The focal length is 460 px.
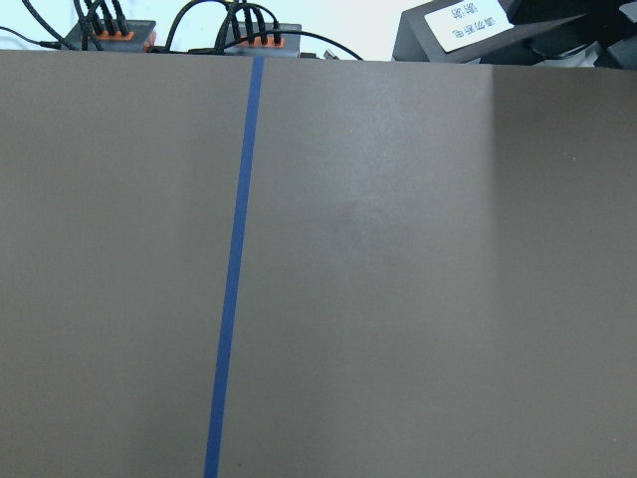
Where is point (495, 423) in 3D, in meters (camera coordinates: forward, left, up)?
(0.360, -0.138, -0.146)

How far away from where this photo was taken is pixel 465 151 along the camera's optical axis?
42.5 centimetres

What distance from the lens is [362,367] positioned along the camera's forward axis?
0.373 metres

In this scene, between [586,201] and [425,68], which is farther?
[425,68]

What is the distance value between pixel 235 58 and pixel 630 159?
1.268ft

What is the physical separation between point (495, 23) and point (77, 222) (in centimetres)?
46.7

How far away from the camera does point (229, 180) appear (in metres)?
0.421

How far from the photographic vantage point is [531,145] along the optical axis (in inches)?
16.77

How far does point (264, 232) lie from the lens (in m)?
0.407

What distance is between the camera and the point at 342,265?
0.397 meters

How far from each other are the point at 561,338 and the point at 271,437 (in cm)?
24.9

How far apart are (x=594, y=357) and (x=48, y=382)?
44.5 cm

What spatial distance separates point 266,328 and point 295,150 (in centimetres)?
16.4

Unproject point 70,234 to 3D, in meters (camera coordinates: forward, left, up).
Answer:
(0.409, 0.221, 0.003)

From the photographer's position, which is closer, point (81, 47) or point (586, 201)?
point (586, 201)

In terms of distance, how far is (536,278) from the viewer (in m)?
0.391

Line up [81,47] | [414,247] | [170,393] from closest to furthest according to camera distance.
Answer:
1. [170,393]
2. [414,247]
3. [81,47]

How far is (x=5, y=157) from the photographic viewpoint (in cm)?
43.1

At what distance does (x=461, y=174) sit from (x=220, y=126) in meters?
0.229

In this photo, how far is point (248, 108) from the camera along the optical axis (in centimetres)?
44.2

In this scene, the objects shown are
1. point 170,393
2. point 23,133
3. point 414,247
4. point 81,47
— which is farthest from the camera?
point 81,47

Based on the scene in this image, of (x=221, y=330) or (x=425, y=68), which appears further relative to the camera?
(x=425, y=68)

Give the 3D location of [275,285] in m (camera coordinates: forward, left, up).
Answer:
(0.393, 0.037, -0.041)
